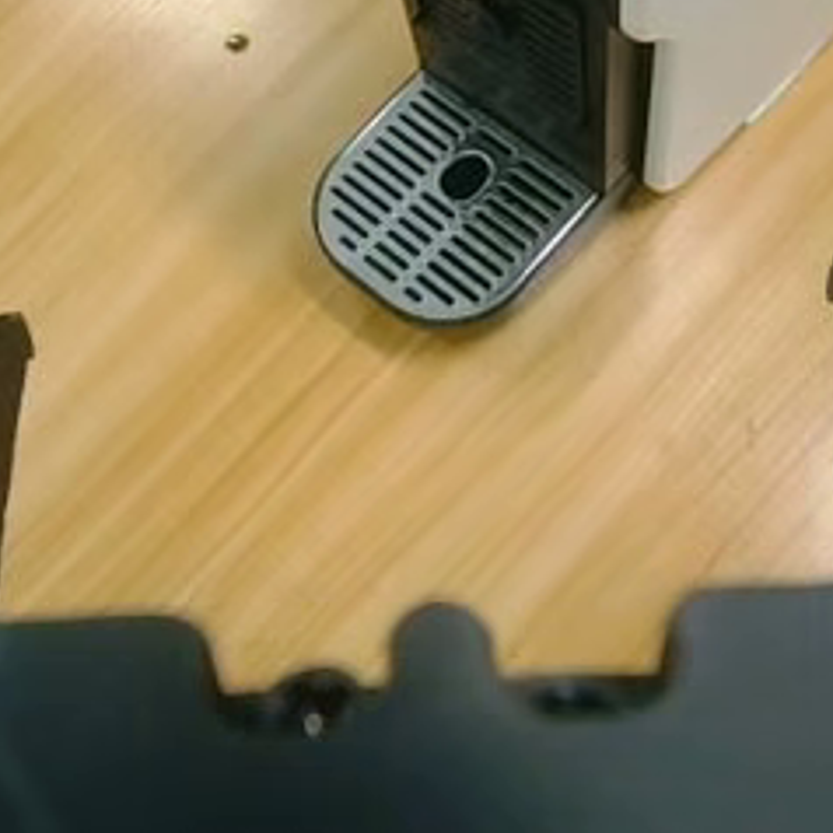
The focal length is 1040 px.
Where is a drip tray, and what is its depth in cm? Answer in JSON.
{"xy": [439, 208], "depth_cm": 35.3}
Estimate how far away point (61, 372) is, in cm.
38.2
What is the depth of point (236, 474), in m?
0.360
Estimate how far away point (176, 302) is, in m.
0.384
